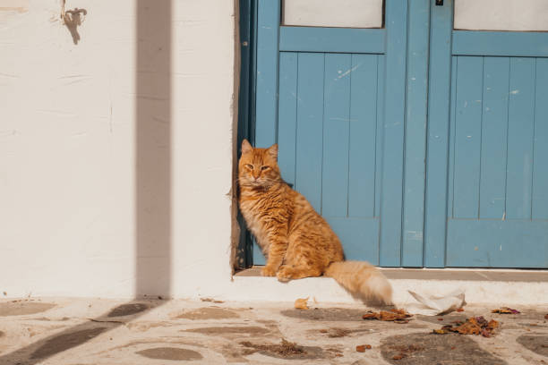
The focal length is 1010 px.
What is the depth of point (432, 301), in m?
5.777
